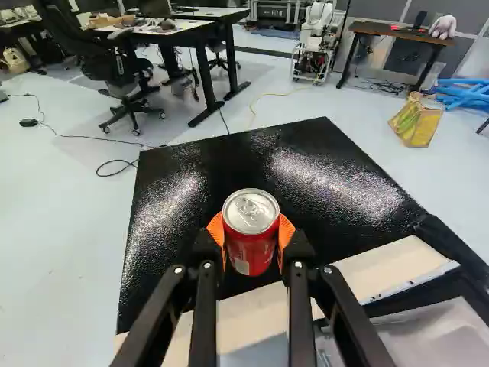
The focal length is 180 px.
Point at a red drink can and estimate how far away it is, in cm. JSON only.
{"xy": [251, 230], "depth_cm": 15.7}
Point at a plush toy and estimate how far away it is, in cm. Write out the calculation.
Pixel: (443, 26)
Edge pixels: (442, 16), (442, 39)
Size in the image = 39 − 16 = 23 px
Real size ≈ 22.8 cm
Distance from the camera = focal length × real size / size in the image = 180 × 22.8 / 23 = 178.4 cm
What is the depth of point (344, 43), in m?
2.540
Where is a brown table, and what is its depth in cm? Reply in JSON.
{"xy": [397, 32], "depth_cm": 193.7}
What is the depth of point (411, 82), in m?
2.471
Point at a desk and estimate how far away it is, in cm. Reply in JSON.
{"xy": [189, 27], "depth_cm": 140.1}
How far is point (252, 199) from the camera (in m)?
0.176
